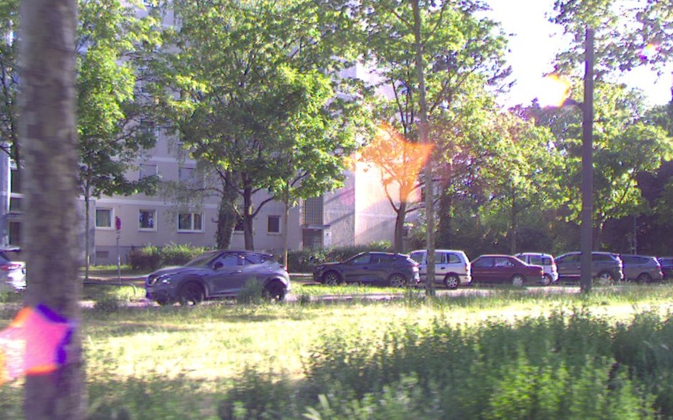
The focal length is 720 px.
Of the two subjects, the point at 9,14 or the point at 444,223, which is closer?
the point at 9,14

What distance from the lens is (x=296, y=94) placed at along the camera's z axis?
28.3 m

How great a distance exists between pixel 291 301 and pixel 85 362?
28.9ft

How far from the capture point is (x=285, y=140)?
27.2 metres

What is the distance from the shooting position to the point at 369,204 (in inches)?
2222

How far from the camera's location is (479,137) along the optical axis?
39.3m

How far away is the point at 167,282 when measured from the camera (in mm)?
19263

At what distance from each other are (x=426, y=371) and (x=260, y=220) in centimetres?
4464

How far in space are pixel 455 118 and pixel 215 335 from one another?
27887 mm

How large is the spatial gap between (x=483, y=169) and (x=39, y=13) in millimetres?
44338

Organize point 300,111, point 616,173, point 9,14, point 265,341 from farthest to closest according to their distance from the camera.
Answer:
point 616,173, point 300,111, point 265,341, point 9,14

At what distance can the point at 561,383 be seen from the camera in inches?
184

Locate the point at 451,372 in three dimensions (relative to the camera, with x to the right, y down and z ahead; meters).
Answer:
(0.82, 1.14, 5.33)

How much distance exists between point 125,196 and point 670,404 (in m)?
40.9

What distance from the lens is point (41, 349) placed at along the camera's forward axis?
8.21 metres

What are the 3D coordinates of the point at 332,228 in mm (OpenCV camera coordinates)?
(-400, 1290, 51747)

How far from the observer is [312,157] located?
27.4 metres

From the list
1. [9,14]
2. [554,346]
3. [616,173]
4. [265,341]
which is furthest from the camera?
[616,173]

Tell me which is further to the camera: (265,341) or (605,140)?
(605,140)

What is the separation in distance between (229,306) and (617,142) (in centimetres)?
3747

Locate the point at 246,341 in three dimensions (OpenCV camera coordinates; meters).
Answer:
(-1.19, 1.65, 9.24)

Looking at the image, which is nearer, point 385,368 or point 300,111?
point 385,368

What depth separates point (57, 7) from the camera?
2.83 meters
